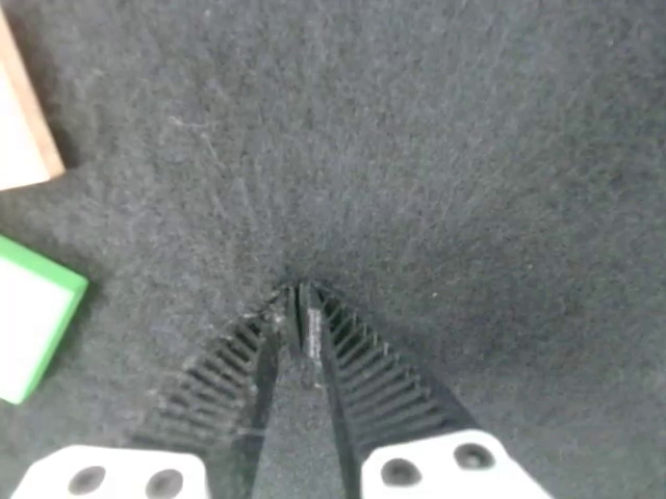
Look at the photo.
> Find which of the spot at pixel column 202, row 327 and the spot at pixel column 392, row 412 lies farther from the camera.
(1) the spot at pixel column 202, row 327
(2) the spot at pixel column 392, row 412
(1)
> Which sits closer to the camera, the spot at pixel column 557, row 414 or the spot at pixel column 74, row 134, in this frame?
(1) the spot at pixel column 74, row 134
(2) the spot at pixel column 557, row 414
(1)
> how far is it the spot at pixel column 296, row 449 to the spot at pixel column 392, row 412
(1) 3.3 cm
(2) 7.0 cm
(2)
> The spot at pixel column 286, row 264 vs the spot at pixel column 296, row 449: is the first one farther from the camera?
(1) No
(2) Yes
(1)
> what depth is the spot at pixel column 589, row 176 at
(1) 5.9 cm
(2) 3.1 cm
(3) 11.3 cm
(3)
